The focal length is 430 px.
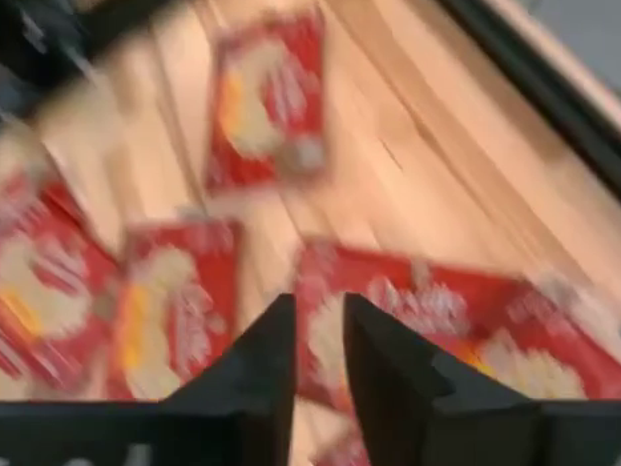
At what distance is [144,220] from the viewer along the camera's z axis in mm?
375

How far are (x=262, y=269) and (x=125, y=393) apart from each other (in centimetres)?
13.5

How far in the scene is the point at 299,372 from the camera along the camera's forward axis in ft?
0.904

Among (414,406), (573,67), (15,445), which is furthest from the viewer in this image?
(573,67)

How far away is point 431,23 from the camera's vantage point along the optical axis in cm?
35.5

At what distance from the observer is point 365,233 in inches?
12.19

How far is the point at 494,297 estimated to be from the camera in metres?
0.253

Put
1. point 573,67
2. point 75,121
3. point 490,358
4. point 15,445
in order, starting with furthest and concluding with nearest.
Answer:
point 75,121 → point 573,67 → point 490,358 → point 15,445

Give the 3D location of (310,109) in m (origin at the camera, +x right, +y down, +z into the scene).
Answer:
(0.000, -0.098, 0.344)

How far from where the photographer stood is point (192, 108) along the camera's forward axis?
0.405 metres

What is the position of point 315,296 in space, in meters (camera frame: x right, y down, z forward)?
(0.003, 0.041, 0.283)

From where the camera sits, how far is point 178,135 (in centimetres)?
39.8

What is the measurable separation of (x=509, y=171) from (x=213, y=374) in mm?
281

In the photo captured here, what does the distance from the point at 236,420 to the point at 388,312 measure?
9.52 inches

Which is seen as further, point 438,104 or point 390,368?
point 438,104

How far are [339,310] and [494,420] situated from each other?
0.765ft

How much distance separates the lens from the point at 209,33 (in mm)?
435

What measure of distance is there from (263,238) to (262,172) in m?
0.054

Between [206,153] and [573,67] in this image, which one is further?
[206,153]

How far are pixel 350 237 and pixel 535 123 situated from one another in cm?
14.7

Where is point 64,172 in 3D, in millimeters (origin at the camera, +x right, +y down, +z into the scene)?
(-255, -63, 430)

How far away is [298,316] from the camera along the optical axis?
0.928 feet

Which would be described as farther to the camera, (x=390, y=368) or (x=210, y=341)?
(x=210, y=341)
